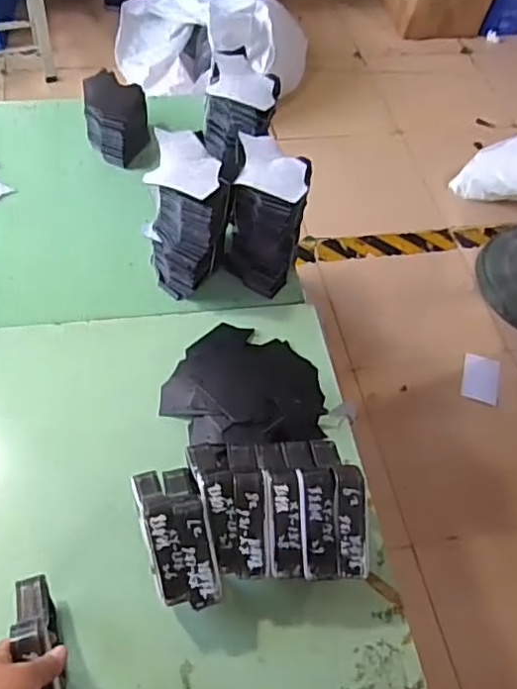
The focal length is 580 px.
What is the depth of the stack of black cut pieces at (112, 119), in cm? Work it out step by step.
Edge pixels: (110, 71), (122, 168)
Physical size ≈ 17.4 cm
Size in pixels = √((122 - 110)² + (168 - 71)²) = 98 px
Distance = focal length · physical size / size in pixels = 580 · 17.4 / 98 = 103.0 cm
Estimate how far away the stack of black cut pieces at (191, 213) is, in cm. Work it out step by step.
Edge pixels: (192, 130), (177, 299)
Physical size ≈ 25.2 cm
Size in pixels = √((192 - 177)² + (299 - 130)²) = 170 px
Distance = focal length · physical size / size in pixels = 580 · 25.2 / 170 = 86.0 cm
